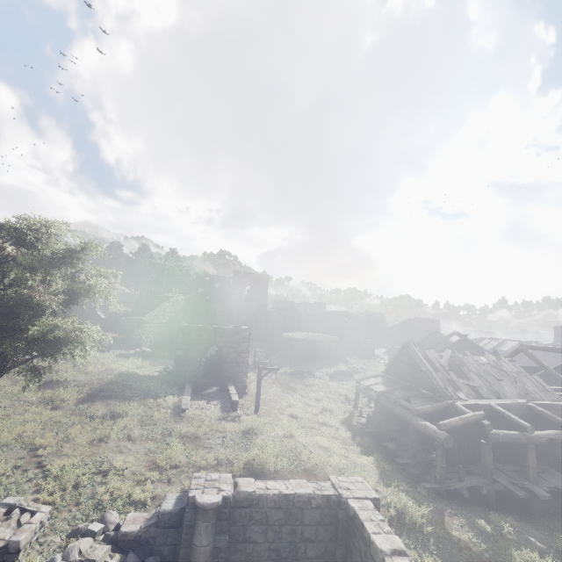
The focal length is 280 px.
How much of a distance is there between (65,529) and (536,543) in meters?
16.9

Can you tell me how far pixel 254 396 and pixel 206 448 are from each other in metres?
10.6

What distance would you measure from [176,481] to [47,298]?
905 centimetres

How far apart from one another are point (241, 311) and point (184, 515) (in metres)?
37.0

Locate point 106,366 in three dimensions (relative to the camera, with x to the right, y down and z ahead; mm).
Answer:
(-13657, 6708, 22016)

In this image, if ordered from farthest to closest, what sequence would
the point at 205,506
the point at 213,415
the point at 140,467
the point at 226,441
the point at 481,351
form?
1. the point at 481,351
2. the point at 213,415
3. the point at 226,441
4. the point at 140,467
5. the point at 205,506

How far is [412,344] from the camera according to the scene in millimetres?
21062

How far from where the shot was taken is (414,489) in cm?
1328

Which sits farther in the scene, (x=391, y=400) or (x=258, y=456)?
(x=391, y=400)

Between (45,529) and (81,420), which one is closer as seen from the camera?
(45,529)

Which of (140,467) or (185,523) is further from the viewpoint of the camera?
(140,467)

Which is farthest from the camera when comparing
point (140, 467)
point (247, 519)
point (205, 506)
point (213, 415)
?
point (213, 415)

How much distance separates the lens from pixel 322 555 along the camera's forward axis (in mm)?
8750

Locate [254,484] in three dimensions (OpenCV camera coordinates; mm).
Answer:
(-867, 6584, 9102)

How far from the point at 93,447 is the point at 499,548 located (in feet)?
56.1

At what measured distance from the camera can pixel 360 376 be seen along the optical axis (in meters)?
33.4

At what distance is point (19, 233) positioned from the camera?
39.9ft

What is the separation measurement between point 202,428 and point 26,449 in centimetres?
735

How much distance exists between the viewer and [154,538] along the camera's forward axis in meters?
8.12

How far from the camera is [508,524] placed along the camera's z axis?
11.5 meters

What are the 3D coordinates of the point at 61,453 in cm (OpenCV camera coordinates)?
(-954, 748, 1219)

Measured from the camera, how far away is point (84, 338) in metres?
11.0

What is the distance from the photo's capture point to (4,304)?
10.5 m
